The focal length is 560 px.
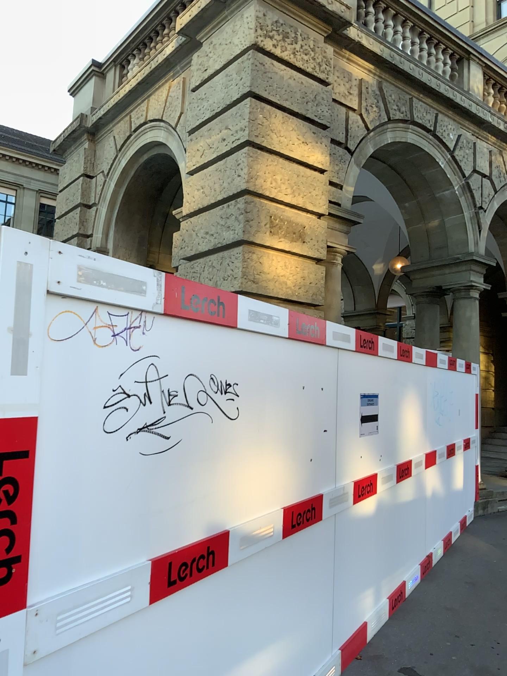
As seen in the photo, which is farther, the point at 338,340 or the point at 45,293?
the point at 338,340

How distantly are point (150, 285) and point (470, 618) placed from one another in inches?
152

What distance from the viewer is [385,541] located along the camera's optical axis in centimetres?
434

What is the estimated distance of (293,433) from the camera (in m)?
2.95

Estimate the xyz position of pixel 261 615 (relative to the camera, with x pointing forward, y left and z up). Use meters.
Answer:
(2.64, -0.04, -1.34)

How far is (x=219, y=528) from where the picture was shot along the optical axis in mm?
2342

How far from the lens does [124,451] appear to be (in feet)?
6.05

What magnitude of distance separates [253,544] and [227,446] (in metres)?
0.52

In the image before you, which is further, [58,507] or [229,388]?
[229,388]

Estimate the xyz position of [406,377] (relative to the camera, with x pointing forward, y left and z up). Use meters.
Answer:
(4.61, -1.27, -0.39)

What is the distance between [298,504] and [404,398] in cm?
193

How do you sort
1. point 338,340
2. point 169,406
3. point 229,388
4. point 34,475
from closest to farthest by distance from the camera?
point 34,475, point 169,406, point 229,388, point 338,340

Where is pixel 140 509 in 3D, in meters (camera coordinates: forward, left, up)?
(1.91, 0.38, -0.61)

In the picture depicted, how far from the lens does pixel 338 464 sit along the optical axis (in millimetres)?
3467

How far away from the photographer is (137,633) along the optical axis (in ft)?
6.15

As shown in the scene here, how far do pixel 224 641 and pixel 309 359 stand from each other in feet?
4.72

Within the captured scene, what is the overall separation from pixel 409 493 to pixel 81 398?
150 inches

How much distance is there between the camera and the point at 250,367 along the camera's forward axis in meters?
2.59

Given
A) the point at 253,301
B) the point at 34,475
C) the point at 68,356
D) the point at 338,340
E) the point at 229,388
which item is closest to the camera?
the point at 34,475

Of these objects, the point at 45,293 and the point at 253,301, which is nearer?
the point at 45,293

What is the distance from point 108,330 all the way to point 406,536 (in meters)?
3.92

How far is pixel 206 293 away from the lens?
2.28 meters

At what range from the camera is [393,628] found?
403 centimetres
